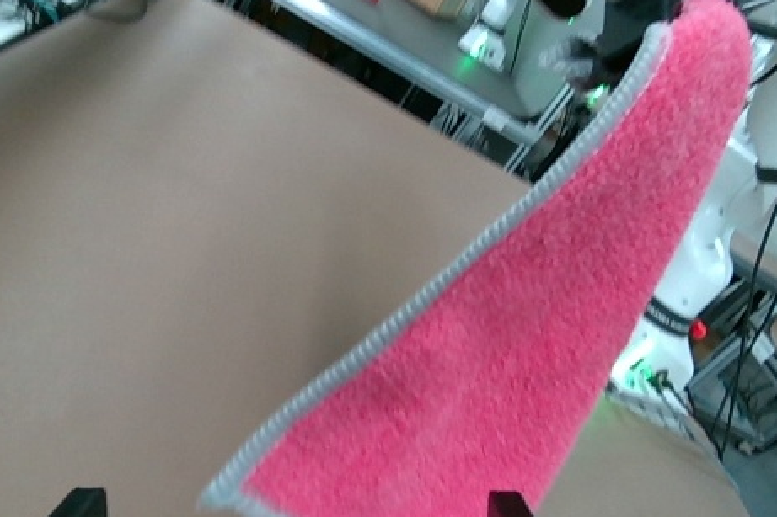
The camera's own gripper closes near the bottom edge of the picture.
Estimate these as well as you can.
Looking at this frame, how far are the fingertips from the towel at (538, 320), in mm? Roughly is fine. 78
